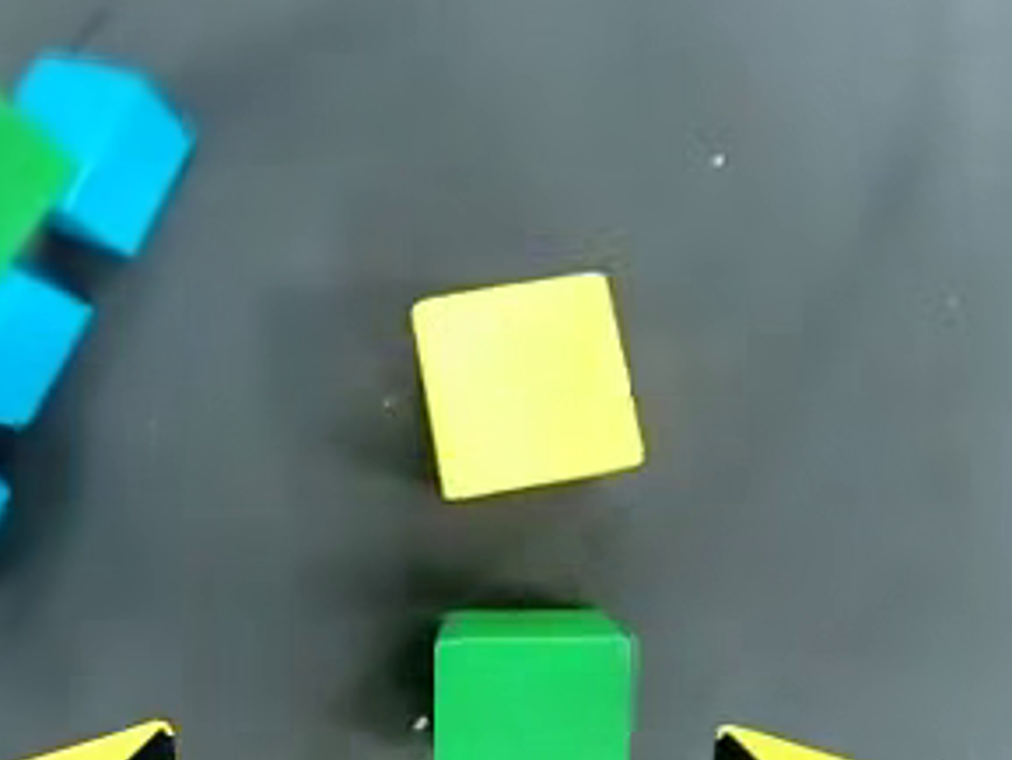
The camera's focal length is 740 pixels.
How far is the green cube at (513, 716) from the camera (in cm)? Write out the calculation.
Physical size ≈ 3.0 cm
Edges: (432, 716), (632, 716)
Apparent size = 632 - 432 = 200 px
Distance = focal length · physical size / apparent size = 740 · 3.0 / 200 = 11.1 cm
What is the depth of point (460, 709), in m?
0.106
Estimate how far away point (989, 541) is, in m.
0.130
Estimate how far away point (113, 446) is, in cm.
14.3
